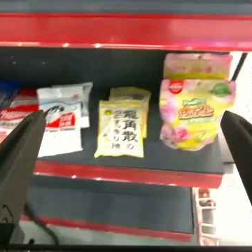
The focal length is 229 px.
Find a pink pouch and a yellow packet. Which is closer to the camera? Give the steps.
Pink pouch: at (198, 111), depth ≈ 54.5 cm
Yellow packet: at (121, 129), depth ≈ 65.9 cm
Depths: 54.5 < 65.9
Closer to the camera: pink pouch
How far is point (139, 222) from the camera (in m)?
0.926
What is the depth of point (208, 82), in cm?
52.5
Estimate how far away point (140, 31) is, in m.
0.277
